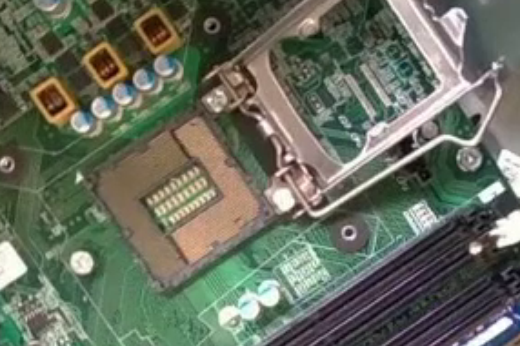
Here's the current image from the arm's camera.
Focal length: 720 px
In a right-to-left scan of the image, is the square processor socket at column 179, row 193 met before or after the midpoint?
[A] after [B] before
A

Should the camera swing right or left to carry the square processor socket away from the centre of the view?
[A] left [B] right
B

